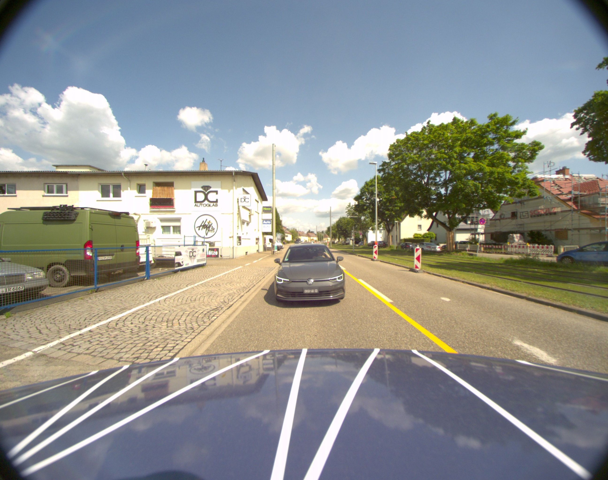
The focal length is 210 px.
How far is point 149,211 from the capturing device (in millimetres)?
17871

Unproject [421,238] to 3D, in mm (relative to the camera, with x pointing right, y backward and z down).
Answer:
(23495, -43138, -763)

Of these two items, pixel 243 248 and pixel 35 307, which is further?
pixel 243 248

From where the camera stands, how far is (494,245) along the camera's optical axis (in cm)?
3088

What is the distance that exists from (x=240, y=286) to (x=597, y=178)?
150ft

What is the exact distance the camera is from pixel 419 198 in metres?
24.6

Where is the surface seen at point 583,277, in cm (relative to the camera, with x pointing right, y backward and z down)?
(1241, -950, 155)

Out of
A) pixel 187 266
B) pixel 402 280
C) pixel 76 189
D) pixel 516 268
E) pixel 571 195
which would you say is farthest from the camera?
pixel 571 195

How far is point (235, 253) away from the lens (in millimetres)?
17865

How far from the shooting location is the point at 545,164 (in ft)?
83.0

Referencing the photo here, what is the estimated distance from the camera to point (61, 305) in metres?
5.40

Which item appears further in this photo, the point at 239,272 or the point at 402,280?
the point at 239,272

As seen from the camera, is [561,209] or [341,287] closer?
[341,287]

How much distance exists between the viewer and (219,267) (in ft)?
42.6

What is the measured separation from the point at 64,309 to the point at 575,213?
130ft

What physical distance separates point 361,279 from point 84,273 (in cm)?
936

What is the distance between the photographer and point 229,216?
17870mm

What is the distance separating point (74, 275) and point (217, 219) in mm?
11640

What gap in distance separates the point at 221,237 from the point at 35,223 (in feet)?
37.0

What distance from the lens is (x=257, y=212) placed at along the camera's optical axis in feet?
83.8

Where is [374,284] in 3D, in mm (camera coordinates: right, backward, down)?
(2499, -7765, 1534)

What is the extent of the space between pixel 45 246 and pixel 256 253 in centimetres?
1816

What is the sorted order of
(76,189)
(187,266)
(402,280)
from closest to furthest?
(402,280) → (187,266) → (76,189)
